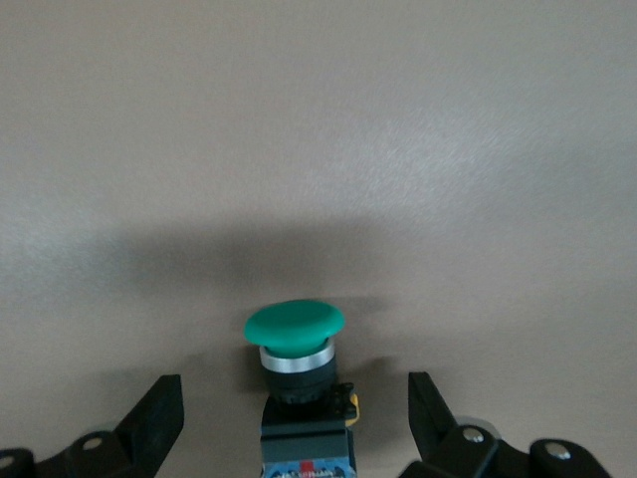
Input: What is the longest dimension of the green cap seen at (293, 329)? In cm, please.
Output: 3.9
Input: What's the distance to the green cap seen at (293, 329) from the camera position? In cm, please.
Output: 14.5
